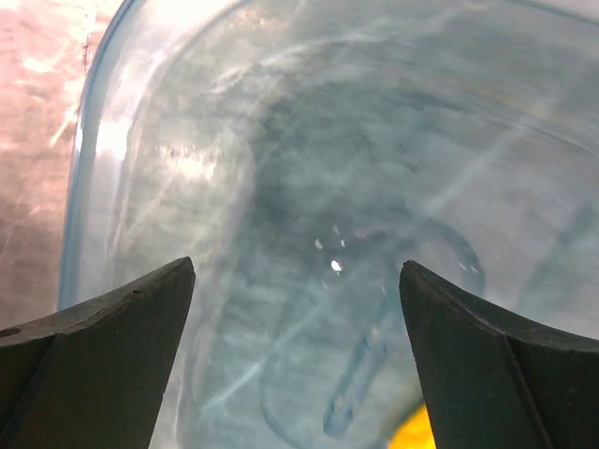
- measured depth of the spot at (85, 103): 16.9 cm.
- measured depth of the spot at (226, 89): 16.3 cm.
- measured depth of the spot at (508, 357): 6.8 cm.
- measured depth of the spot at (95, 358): 8.3 cm.
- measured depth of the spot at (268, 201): 18.2 cm.
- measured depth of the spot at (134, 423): 10.1 cm.
